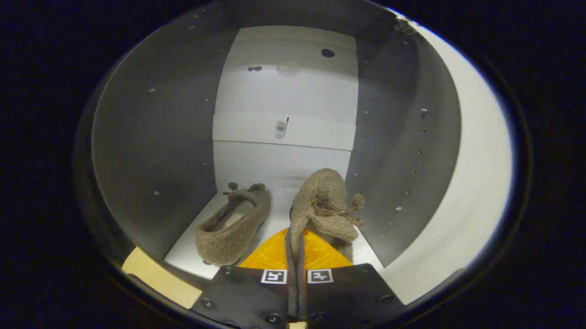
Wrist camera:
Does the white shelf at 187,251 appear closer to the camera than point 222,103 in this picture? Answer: Yes
